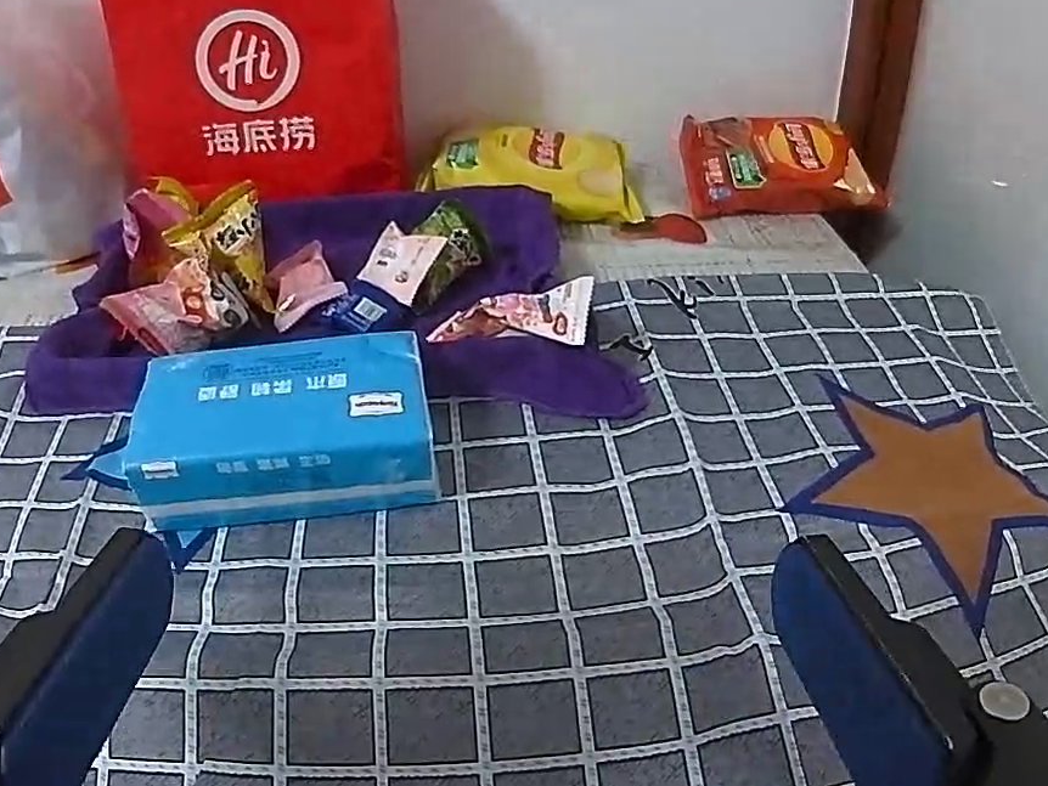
From this photo, how wide is the blue tissue pack at (286, 431)?
Answer:
About 9.4 cm.
distance camera the orange-red chip bag at (738, 162)
Answer:
About 64.2 cm.
Looking at this photo, what's the depth of the red paper bag at (252, 26)?
Answer:
About 52.2 cm.
Tell me: the yellow chip bag at (576, 168) or the blue tissue pack at (286, 431), which is nearer the camera?
Answer:
The blue tissue pack.
